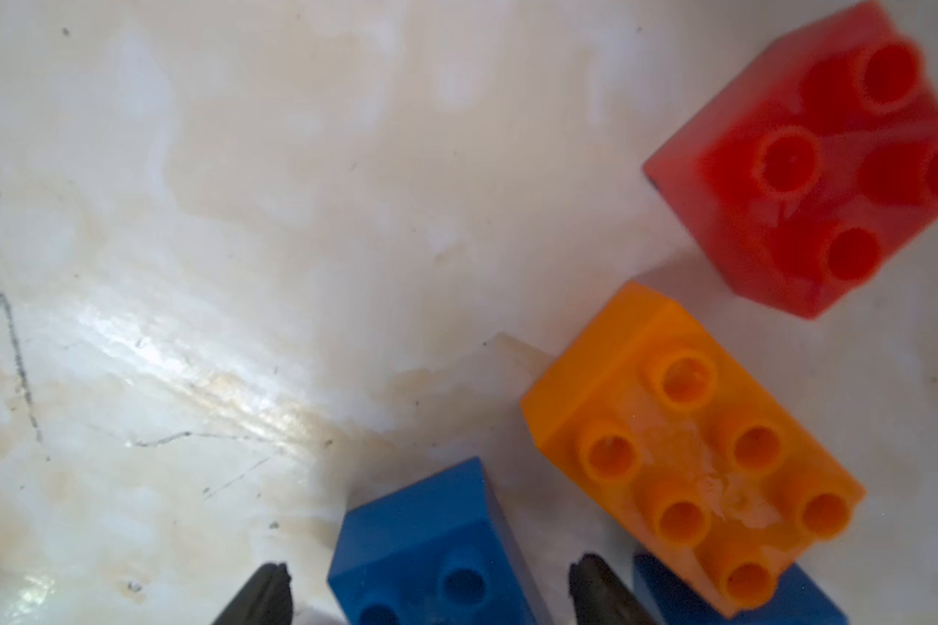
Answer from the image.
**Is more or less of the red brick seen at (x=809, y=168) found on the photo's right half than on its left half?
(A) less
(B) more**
B

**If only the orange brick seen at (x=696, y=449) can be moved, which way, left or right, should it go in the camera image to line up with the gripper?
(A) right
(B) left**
B

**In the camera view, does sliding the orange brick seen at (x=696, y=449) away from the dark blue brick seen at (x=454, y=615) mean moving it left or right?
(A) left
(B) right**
B

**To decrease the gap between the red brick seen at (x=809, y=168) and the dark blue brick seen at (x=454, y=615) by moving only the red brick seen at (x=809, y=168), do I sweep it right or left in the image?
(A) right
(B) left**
B

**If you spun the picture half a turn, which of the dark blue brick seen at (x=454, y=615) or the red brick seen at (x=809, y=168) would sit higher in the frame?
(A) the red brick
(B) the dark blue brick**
B

